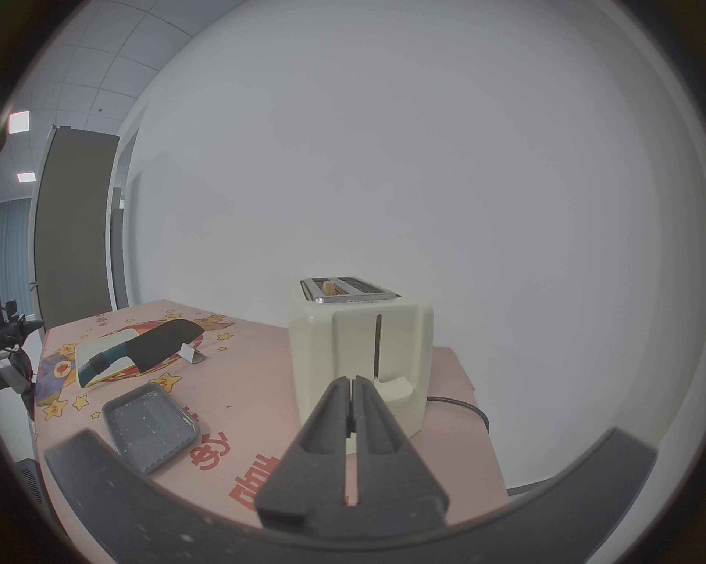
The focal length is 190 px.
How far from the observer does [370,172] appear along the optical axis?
37.8 cm

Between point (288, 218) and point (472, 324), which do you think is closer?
point (472, 324)

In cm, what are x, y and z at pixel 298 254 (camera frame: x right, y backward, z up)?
(-12.9, -44.9, 6.4)

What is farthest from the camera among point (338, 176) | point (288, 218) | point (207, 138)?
point (207, 138)

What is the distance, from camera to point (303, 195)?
0.427 meters

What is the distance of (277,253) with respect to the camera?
0.466 meters

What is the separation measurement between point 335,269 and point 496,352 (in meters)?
0.415

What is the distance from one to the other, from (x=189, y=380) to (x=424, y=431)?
0.360 m

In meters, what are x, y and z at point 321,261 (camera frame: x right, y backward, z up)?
(-0.070, -0.434, 0.045)

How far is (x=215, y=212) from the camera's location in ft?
1.692

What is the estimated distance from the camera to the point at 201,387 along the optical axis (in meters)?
0.228

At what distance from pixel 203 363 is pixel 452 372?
465mm

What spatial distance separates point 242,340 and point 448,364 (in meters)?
0.451

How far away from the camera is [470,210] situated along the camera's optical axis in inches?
13.06

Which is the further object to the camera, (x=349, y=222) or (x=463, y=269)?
(x=349, y=222)

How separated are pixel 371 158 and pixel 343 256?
22.7cm

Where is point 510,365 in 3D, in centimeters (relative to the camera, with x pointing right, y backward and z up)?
(36.8, -34.3, -19.6)

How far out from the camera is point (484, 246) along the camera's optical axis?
1.094 ft

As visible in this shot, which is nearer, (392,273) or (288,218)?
(392,273)

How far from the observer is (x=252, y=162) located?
0.455 metres

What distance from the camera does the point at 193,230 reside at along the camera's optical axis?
1.839ft

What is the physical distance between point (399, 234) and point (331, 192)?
0.180 meters

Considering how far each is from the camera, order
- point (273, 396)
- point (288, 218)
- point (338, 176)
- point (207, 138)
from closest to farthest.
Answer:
point (273, 396) → point (338, 176) → point (288, 218) → point (207, 138)
